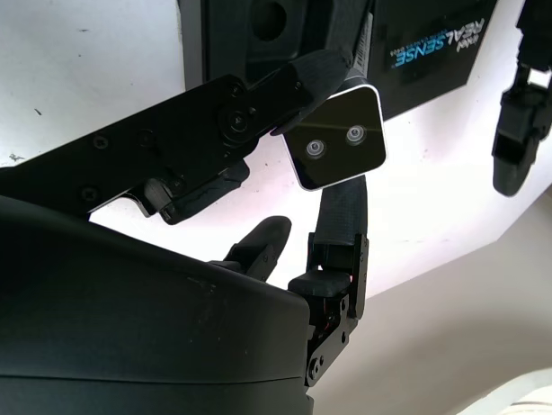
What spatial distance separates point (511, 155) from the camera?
244 millimetres

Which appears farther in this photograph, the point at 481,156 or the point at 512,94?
the point at 481,156

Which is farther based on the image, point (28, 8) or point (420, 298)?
point (420, 298)

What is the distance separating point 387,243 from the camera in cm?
57.7

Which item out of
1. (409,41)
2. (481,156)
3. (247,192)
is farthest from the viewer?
(481,156)

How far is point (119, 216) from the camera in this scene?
0.26m

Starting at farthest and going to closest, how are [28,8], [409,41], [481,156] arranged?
1. [481,156]
2. [409,41]
3. [28,8]

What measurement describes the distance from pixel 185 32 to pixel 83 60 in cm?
5.2

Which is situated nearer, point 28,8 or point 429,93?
point 28,8

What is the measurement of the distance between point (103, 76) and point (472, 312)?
996 mm

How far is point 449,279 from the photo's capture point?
0.93 meters

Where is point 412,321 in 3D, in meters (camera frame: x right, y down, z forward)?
(0.334, 0.280, 0.857)

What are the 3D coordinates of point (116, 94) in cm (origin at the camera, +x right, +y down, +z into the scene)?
(-8.8, -6.2, 19.4)

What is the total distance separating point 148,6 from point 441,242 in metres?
0.70

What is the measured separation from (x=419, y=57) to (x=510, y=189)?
0.423 feet

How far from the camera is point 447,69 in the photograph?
0.786ft

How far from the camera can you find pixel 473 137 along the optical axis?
42.7 centimetres

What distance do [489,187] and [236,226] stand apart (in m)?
0.48

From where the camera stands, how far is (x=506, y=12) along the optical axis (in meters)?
0.29

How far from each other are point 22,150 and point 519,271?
1.18 metres

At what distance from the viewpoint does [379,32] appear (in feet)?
0.63

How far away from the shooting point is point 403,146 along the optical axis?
368 mm

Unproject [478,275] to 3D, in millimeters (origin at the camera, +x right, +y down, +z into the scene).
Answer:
(555, 187, 953)
